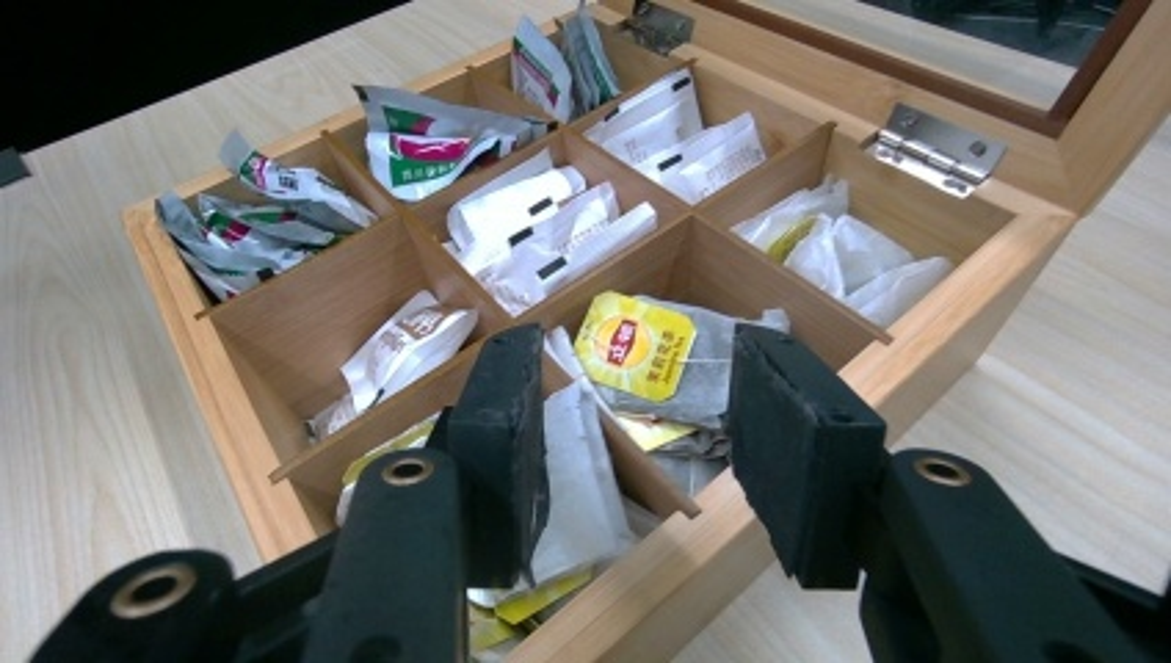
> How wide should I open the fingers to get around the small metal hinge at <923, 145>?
0.020m.
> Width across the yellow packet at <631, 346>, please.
0.032m.
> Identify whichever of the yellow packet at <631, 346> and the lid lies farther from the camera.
The lid.
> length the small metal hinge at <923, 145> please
0.036m.
